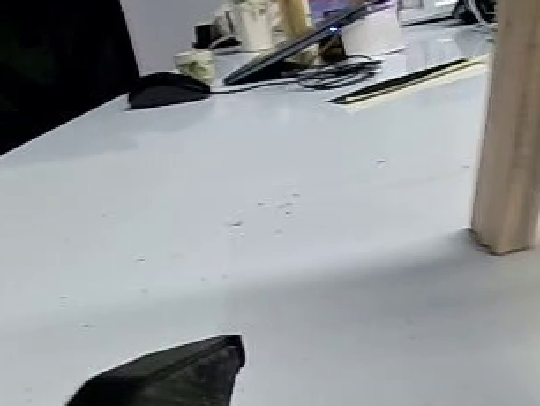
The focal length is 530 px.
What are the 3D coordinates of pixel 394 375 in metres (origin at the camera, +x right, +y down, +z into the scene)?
(0.040, 0.056, 0.165)

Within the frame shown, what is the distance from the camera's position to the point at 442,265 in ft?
0.754

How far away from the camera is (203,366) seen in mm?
85

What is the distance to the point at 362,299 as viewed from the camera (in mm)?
217

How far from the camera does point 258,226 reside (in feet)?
1.047

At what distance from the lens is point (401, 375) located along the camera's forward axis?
16.4 cm

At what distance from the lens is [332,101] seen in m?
0.629

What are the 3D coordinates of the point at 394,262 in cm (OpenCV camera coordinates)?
(5.7, 2.6, 24.3)

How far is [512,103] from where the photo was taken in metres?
0.205

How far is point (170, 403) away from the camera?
75mm

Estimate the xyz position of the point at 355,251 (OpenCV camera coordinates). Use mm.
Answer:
(41, 23, 263)

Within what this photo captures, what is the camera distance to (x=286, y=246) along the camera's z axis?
287 millimetres
